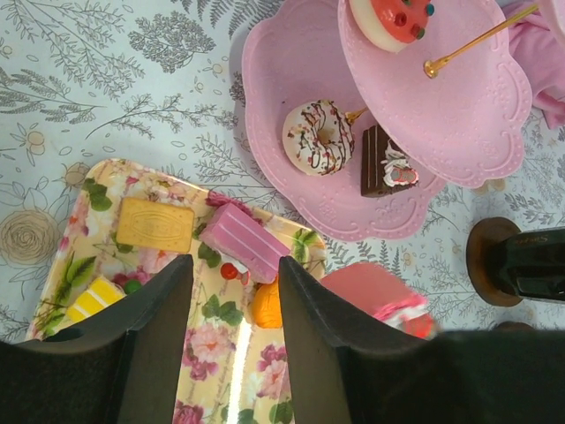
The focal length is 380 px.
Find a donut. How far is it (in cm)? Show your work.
Position in the image: (318, 135)
Edge pixels: (317, 101), (317, 175)
Apparent size = 175 - 101 = 74 px
Physical size: about 6.6 cm
Depth = focal length * physical size / apparent size = 380 * 6.6 / 74 = 33.9 cm
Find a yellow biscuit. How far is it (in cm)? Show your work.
Position in the image: (155, 224)
Edge pixels: (118, 219), (193, 233)
Apparent size = sqrt((193 - 118)^2 + (233 - 219)^2) = 76 px
Physical size: about 5.7 cm
Depth = focal length * physical size / apparent size = 380 * 5.7 / 76 = 28.5 cm
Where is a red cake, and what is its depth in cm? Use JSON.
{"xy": [395, 16], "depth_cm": 24.7}
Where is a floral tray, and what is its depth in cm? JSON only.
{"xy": [219, 353], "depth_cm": 30.2}
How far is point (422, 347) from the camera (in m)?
0.039
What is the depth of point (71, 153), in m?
0.281
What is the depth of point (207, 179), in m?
0.323
